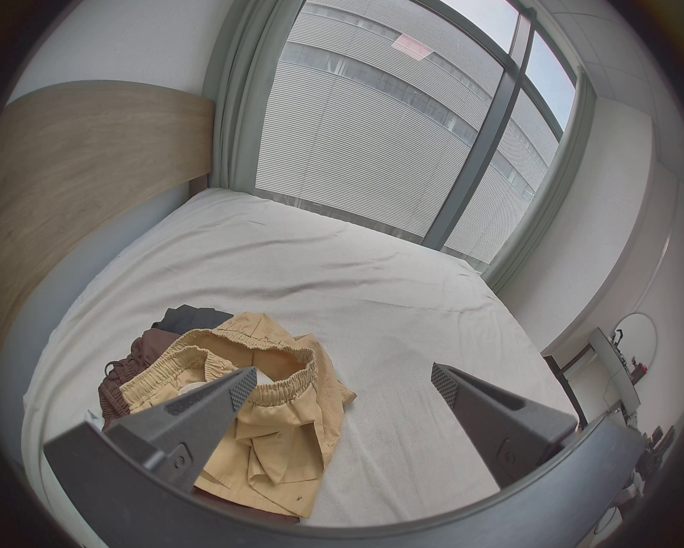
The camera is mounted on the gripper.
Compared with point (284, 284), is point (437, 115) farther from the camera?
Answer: Yes
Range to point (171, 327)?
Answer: 248mm
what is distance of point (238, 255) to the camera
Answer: 529mm
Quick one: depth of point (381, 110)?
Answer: 882mm
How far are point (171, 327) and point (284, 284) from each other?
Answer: 300mm
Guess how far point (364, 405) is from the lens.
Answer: 326mm
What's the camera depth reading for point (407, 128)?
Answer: 955mm
